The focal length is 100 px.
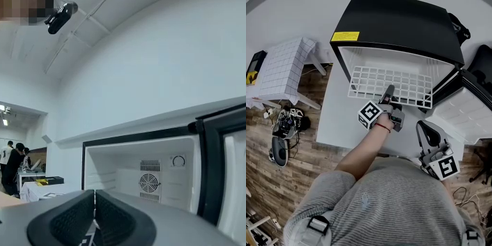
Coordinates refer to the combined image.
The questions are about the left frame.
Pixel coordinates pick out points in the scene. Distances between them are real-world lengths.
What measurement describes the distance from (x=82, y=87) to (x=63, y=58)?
106.8 cm

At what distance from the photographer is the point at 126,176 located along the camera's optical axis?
1.601 ft

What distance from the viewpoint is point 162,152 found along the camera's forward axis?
1.422 feet

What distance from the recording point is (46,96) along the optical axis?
2071mm

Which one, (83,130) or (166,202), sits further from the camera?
(83,130)

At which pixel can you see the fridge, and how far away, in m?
(147,166), 0.452 m

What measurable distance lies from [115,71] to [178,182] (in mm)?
1252

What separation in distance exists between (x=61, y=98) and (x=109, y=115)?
158.1 centimetres

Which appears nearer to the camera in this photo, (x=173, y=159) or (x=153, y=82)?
(x=173, y=159)

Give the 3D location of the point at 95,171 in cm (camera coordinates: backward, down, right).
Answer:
(-40.5, 20.4, -11.2)

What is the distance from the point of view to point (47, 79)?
7.111 ft

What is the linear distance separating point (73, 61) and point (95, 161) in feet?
7.982

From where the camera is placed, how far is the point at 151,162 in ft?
1.470

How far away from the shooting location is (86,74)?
5.364 feet

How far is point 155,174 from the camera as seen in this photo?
421 mm

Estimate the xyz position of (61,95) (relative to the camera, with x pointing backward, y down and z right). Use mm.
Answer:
(-2167, -701, -1392)

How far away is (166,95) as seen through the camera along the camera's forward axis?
855 millimetres

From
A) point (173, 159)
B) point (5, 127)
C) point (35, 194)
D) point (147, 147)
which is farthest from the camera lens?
point (5, 127)
